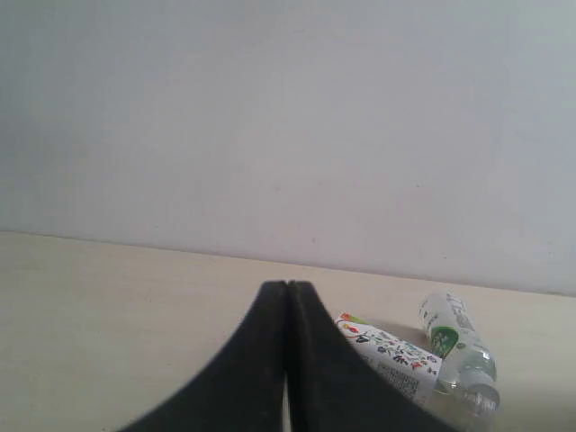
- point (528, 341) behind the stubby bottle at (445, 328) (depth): 12.7 cm
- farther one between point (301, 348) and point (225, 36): point (225, 36)
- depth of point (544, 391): 54.2 cm
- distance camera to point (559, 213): 78.0 cm
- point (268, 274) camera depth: 68.7 cm
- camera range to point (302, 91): 64.8 cm
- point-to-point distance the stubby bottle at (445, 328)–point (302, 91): 37.1 cm
